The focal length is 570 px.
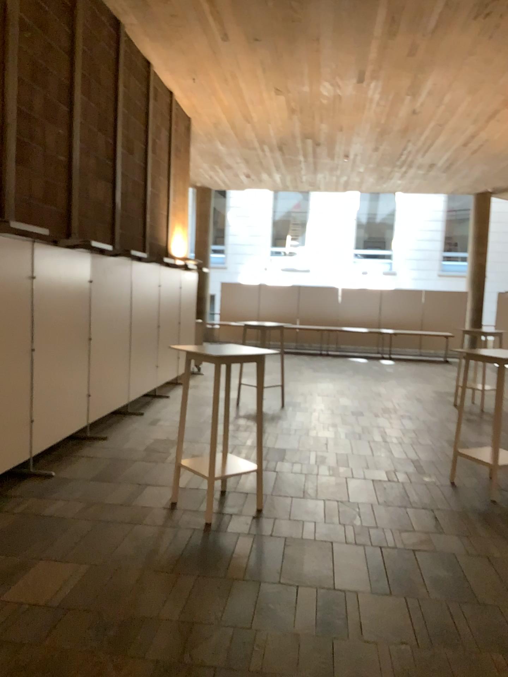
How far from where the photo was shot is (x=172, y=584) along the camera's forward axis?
305cm

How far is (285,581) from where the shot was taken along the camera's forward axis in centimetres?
315

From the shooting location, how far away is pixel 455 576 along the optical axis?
3.33 m

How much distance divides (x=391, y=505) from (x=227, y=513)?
1300 millimetres

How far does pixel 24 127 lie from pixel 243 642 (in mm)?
4178

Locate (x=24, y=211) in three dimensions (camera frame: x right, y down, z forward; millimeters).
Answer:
(-1912, -997, 4746)

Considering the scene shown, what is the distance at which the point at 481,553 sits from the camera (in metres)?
3.70

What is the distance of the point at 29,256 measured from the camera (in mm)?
4598

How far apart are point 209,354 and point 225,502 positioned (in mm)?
1131

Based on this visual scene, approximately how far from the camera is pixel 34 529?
3639mm

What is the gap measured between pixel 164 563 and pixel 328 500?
1.60 meters

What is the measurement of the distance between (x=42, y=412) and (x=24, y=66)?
288cm

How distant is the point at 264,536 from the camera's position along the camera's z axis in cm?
373

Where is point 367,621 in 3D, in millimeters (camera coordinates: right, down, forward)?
(566, 1431, 2803)

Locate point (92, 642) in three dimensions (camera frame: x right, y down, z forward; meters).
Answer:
(-0.71, 1.39, 2.53)

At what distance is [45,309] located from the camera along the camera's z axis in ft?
15.9

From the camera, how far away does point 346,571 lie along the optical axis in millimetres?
3314
